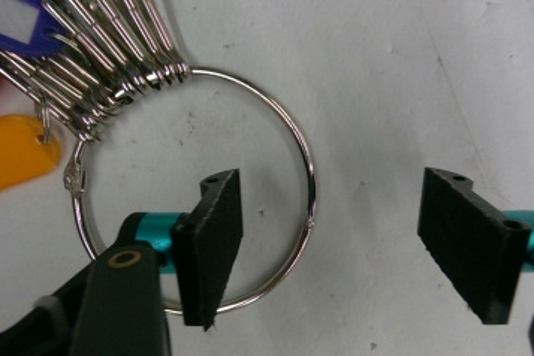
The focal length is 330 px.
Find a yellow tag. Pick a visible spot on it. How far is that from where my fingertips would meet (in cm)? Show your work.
Where the fingertips would meet: pixel (322, 198), depth ~ 11.2 cm
Yellow tag: pixel (17, 159), depth ~ 10.5 cm
Ahead = object depth - fingertip depth = 10.5 - 11.2 = -0.7 cm
Right of the fingertips ~ -10.0 cm
Down from the fingertips ~ -1.3 cm
Total distance = sqrt(ahead**2 + right**2 + down**2) = sqrt((-0.7)**2 + (-10.0)**2 + (-1.3)**2) = 10.1 cm
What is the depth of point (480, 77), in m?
0.112
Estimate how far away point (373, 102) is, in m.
0.112
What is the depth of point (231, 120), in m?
0.111
